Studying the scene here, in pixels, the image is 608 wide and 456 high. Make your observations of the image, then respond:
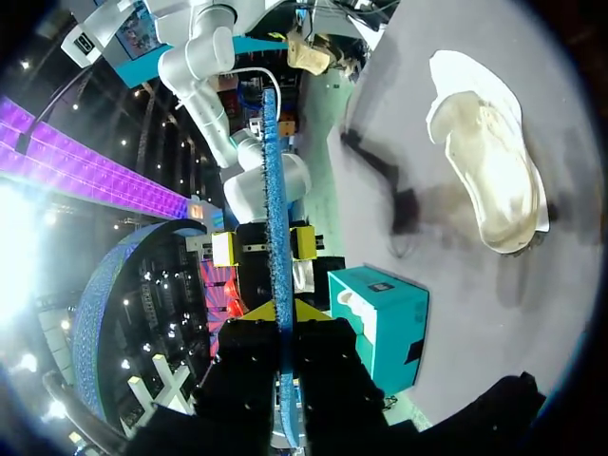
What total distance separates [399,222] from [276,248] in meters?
0.467

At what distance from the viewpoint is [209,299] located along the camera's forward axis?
561.2cm

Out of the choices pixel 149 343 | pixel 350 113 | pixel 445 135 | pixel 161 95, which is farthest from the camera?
pixel 161 95

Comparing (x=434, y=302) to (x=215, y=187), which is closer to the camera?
(x=434, y=302)

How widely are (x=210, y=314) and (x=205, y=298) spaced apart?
22.17 inches

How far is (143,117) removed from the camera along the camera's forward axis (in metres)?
3.346

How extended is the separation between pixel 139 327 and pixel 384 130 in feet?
16.684

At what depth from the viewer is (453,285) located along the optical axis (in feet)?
0.917

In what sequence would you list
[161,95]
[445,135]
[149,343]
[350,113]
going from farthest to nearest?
[161,95] > [149,343] > [350,113] > [445,135]

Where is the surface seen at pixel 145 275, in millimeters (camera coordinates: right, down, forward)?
(-3477, 1115, 3577)

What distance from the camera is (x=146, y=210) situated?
136.02 inches

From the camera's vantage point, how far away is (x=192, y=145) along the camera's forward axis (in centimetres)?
552.6

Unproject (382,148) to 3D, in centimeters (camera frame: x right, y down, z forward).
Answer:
(23.3, -21.5, 48.4)

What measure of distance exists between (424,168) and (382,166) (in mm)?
175

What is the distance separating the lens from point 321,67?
1705 mm

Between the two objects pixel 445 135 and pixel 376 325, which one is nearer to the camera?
pixel 445 135

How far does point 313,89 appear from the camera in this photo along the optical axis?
315.8 centimetres

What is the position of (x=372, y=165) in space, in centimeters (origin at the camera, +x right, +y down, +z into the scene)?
(23.0, -18.7, 56.0)

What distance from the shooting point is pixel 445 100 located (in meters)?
0.105

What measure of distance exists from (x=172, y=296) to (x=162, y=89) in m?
5.778

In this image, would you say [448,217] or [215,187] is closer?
[448,217]

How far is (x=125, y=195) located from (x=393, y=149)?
14.208 ft

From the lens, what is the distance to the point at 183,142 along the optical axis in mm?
5073
